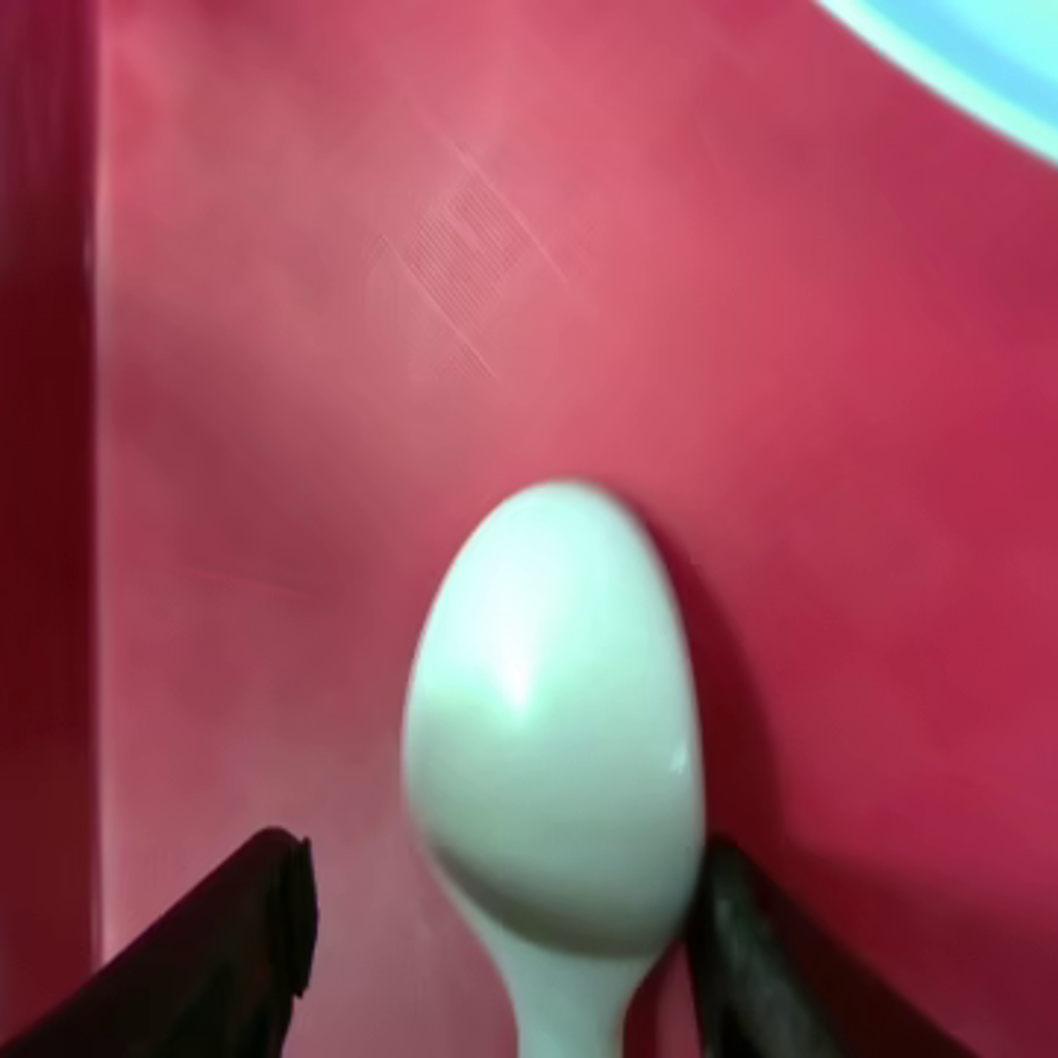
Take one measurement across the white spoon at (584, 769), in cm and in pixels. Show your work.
True size ≈ 2.9 cm
Edge pixels: (407, 783), (698, 761)
Apparent size = sqrt((698 - 407)^2 + (783 - 761)^2) = 292 px
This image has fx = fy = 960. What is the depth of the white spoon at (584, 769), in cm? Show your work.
Distance = focal length * true size / apparent size = 960 * 2.9 / 292 = 9.5 cm
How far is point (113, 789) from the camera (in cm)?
13.7
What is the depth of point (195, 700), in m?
0.128
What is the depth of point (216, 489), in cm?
12.3
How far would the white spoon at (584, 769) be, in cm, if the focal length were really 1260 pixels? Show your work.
Distance = focal length * true size / apparent size = 1260 * 2.9 / 292 = 12.5 cm
